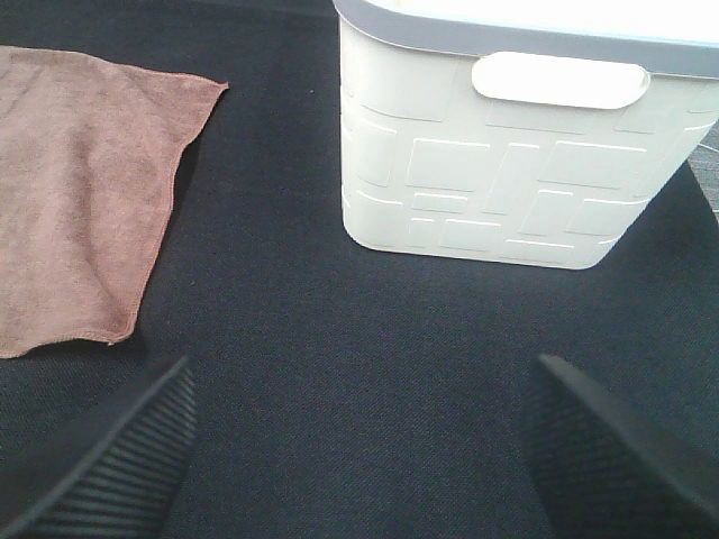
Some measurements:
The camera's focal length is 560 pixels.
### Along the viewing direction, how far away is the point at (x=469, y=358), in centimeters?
Close to 37.0cm.

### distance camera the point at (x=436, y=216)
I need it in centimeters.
It's about 38.3cm away.

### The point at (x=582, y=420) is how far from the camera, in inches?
About 3.7in from the camera.

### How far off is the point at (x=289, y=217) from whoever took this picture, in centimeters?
Its depth is about 43.4cm.

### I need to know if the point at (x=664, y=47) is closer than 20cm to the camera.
No

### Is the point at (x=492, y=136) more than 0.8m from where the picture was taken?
No

